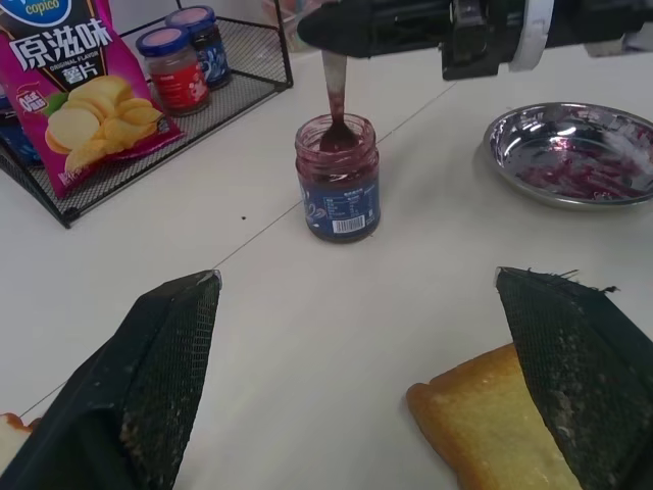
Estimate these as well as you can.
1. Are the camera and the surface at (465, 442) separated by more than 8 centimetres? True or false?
true
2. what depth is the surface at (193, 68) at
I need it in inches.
17.6 inches from the camera.
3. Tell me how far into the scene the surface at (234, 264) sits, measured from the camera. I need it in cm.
Its depth is about 30.3 centimetres.
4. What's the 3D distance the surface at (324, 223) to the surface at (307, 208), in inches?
Somewhere around 0.7 inches.
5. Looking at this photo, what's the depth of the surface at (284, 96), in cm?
Looks like 48.2 centimetres.
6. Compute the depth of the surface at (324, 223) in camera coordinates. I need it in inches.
The surface at (324, 223) sits about 11.4 inches away.
